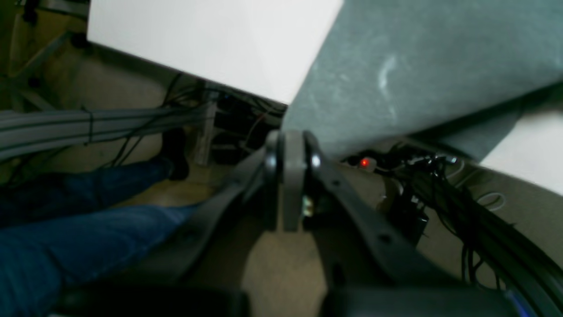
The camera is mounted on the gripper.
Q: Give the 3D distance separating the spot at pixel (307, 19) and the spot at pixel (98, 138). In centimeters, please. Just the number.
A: 55.5
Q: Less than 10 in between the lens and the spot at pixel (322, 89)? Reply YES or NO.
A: YES
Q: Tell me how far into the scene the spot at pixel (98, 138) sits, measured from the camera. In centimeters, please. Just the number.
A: 52.0
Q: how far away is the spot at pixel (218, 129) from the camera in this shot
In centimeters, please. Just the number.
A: 99.5
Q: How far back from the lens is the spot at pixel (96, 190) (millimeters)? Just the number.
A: 703
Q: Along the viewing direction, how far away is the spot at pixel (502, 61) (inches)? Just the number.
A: 5.8
